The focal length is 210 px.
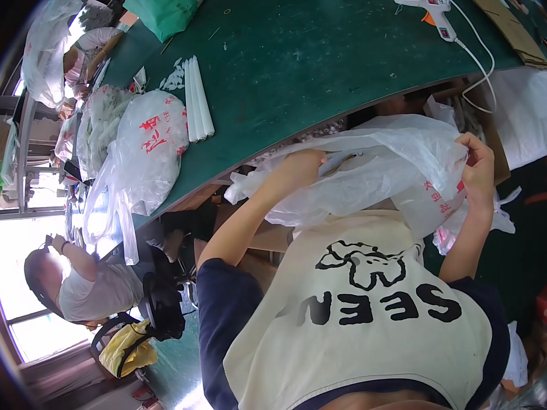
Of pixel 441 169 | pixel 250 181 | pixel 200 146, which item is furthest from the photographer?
pixel 200 146

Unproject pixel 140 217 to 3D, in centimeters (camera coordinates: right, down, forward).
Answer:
(-35.0, 3.1, 47.0)

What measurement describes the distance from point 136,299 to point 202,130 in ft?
2.84

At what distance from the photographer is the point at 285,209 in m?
0.38

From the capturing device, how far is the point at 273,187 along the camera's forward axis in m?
0.32

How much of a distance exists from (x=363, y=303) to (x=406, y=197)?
0.687 ft

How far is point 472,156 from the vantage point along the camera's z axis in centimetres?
18.3

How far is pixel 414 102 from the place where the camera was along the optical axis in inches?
22.18

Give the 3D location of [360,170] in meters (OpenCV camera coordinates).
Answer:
(0.129, -0.053, 0.293)

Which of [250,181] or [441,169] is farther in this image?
[250,181]

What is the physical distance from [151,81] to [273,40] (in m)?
0.39

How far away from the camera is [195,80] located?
0.39 meters

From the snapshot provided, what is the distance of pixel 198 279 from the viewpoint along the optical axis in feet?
0.99

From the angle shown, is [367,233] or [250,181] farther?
[367,233]

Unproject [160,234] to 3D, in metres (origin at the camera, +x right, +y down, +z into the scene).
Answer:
(-0.720, 0.181, 1.195)

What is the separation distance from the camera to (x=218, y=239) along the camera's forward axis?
32.5 cm

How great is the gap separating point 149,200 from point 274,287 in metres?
0.33

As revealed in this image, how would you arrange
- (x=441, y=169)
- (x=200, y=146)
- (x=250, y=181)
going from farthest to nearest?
(x=200, y=146), (x=250, y=181), (x=441, y=169)

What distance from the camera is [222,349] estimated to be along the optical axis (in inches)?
7.08

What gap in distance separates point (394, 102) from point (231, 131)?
676mm

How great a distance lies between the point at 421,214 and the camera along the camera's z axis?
0.985 ft

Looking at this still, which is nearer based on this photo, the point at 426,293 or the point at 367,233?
the point at 426,293

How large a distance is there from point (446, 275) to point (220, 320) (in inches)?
14.95
